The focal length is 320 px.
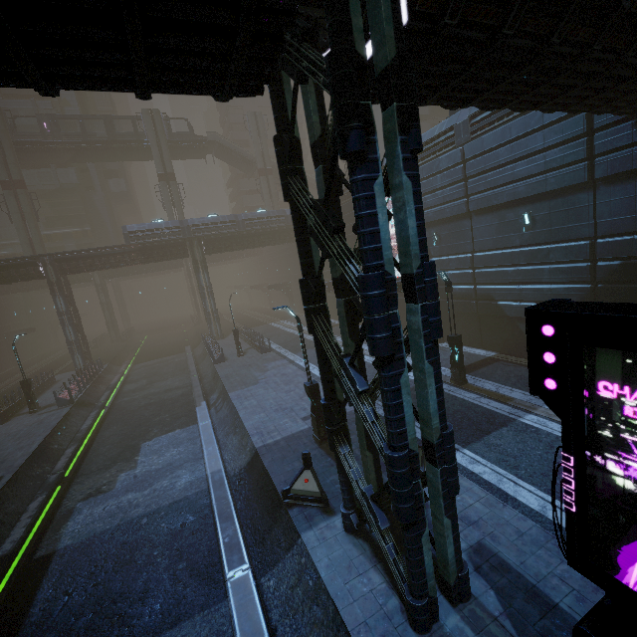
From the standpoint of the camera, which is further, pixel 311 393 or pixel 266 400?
pixel 266 400

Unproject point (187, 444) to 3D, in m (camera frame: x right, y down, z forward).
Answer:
(-6.86, 6.60, 16.69)

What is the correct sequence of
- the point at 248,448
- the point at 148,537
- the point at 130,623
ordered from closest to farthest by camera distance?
the point at 130,623 < the point at 148,537 < the point at 248,448

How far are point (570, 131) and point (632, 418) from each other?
15.2 m

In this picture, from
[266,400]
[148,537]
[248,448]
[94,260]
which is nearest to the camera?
[148,537]

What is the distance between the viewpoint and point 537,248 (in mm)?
15344

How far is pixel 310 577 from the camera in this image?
7680mm

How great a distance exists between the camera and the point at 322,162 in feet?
23.0

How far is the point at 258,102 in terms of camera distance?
201ft

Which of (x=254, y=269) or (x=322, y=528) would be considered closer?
(x=322, y=528)

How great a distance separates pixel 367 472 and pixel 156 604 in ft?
21.7

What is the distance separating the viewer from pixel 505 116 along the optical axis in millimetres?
15750

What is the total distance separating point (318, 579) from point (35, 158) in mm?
56396

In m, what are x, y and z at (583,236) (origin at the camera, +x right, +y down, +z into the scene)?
(11.45, -3.54, 13.75)

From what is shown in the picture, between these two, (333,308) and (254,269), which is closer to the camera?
(333,308)

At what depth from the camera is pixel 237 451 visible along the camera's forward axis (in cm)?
1461

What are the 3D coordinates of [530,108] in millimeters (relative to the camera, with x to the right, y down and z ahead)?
(5894, -5838, 8875)

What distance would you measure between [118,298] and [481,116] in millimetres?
69839

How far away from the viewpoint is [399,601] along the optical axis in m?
6.49

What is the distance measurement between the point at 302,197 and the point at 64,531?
14.8m

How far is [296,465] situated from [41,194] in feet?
198

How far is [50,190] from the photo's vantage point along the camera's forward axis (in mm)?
47438

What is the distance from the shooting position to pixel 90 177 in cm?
5138
